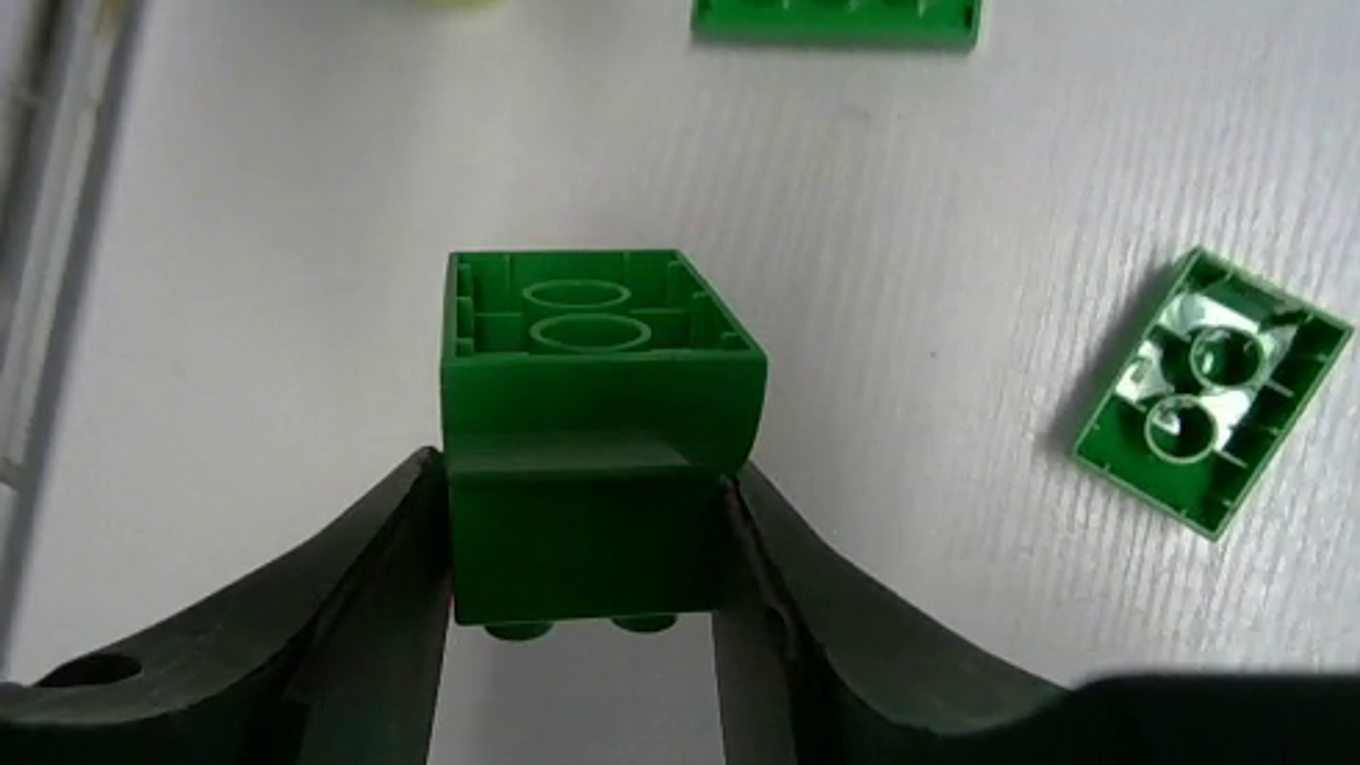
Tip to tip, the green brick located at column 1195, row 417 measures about 4.7 centimeters.
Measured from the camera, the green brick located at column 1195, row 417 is 20.9 centimeters away.
